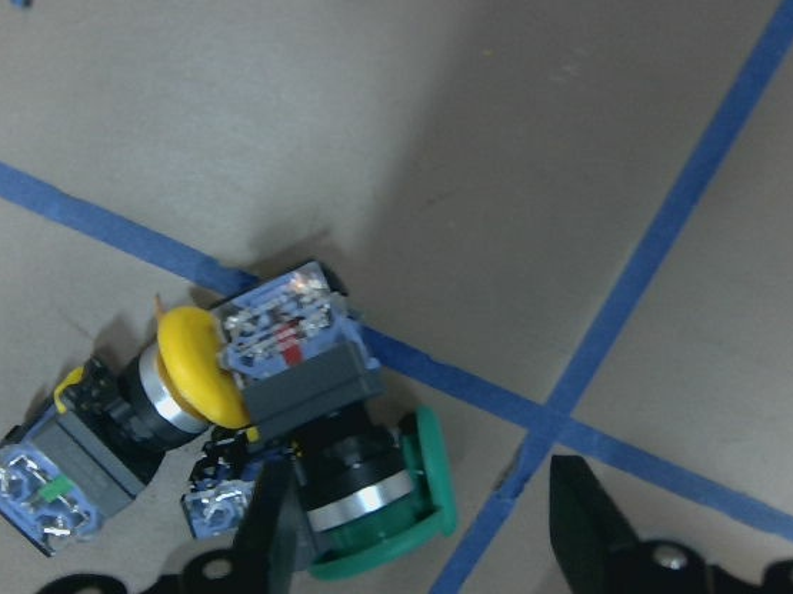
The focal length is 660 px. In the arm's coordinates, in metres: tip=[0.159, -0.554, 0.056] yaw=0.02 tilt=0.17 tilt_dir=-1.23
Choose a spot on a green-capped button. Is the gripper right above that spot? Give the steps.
Green-capped button: pixel (372, 500)
Where the gripper would land: (406, 432)
Error right in the picture: about -0.011 m
Error up in the picture: about -0.008 m
Picture right, in the arm's axes = (cos(yaw), sin(yaw)) = (cos(0.02), sin(0.02)) = (1.000, 0.020)
Picture up, in the arm's axes = (-sin(yaw), cos(yaw)) = (-0.020, 1.000)
Move = error right * picture right + error up * picture up = -0.011 * (1.000, 0.020) + (-0.008) * (-0.020, 1.000) = (-0.011, -0.008) m
Goal = tip + move = (0.159, -0.554) + (-0.011, -0.008) = (0.148, -0.562) m
Length of the move = sqrt((-0.011)^2 + (-0.008)^2) = 0.014 m
Lined up (within 0.02 m)? 0.014 < 0.02, so yes
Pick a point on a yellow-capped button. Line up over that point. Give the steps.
Yellow-capped button: pixel (195, 366)
Where the gripper would land: (406, 432)
Error right in the picture: about -0.057 m
Error up in the picture: about 0.023 m
Picture right, in the arm's axes = (cos(yaw), sin(yaw)) = (cos(0.02), sin(0.02)) = (1.000, 0.020)
Picture up, in the arm's axes = (-sin(yaw), cos(yaw)) = (-0.020, 1.000)
Move = error right * picture right + error up * picture up = -0.057 * (1.000, 0.020) + 0.023 * (-0.020, 1.000) = (-0.057, 0.022) m
Goal = tip + move = (0.159, -0.554) + (-0.057, 0.022) = (0.102, -0.532) m
Length of the move = sqrt((-0.057)^2 + 0.022^2) = 0.061 m
Already lined up (within 0.02 m)? 0.061 >= 0.02, so no
